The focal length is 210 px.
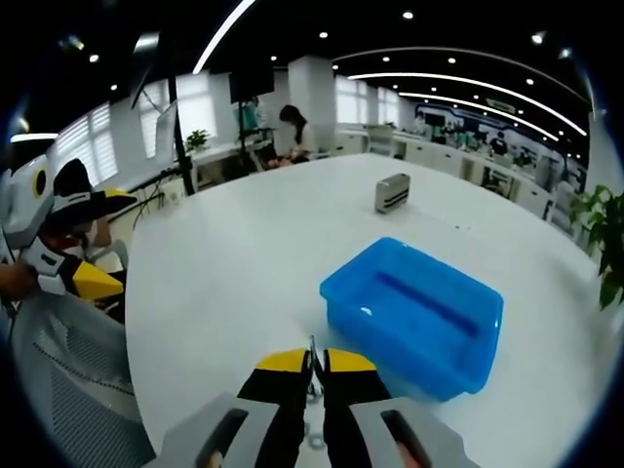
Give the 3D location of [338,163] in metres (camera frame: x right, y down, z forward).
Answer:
(0.104, -0.374, 0.836)

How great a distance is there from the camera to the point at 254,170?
2.187 metres

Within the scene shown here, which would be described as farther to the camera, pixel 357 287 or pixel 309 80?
pixel 309 80

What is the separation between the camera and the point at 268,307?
0.751 ft

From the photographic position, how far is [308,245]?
33.1 centimetres

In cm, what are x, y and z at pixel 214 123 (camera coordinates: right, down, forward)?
(-198.6, -249.6, 316.8)

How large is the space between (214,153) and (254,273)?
196.5 cm

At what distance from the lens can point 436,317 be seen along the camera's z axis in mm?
201

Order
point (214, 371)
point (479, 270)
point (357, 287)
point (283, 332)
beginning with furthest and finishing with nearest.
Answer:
point (479, 270) > point (357, 287) > point (283, 332) > point (214, 371)

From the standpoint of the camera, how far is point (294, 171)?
736 millimetres

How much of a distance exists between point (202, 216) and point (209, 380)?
0.396m

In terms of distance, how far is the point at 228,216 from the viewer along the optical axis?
0.430 m

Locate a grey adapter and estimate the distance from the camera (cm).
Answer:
(392, 191), 39.6 cm

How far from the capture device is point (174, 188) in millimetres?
475

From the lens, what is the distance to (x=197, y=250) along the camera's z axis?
329 millimetres

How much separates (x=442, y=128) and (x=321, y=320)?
5.671 metres

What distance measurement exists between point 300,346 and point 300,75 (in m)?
4.352

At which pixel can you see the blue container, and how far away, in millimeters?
(409, 310), 213 millimeters

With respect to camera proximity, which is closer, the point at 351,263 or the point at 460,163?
the point at 351,263
